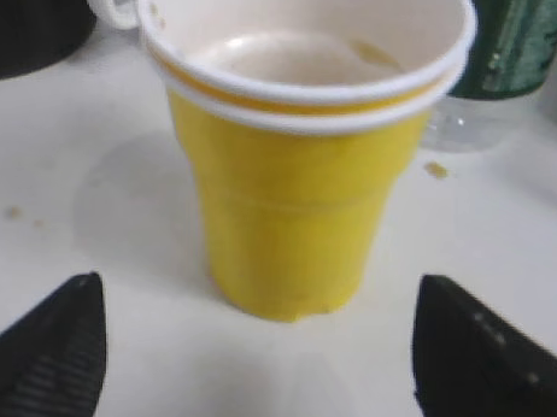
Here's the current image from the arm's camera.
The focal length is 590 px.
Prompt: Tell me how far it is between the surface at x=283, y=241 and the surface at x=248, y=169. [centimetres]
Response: 2.7 cm

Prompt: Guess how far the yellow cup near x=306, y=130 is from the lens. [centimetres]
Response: 10.8 cm

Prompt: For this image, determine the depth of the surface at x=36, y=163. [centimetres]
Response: 20.8 cm

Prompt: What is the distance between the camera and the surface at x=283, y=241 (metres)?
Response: 0.139 m

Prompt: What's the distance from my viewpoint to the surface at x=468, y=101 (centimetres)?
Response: 20.6 cm

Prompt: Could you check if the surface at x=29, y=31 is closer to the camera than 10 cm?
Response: no

